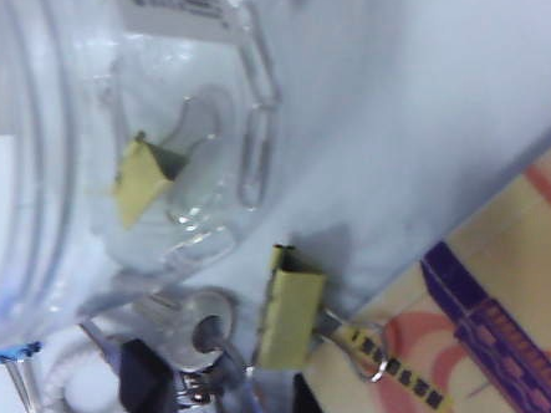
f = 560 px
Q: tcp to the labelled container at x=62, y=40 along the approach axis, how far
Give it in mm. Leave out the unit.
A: 28
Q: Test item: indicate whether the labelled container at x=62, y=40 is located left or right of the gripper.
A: left
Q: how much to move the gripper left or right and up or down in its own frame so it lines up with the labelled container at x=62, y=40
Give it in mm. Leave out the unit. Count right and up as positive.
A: [-29, 50]
